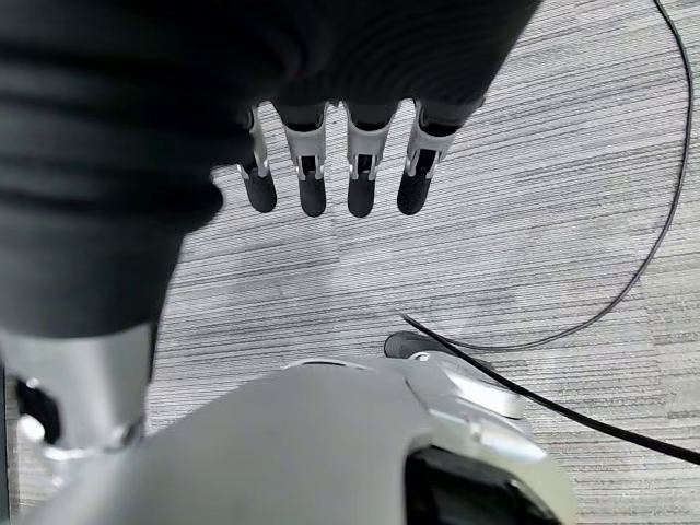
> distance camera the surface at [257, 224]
66.8 centimeters
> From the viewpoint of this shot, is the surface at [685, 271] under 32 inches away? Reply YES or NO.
YES
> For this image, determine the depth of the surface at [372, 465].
8.7 centimeters
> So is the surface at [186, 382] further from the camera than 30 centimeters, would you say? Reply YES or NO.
YES
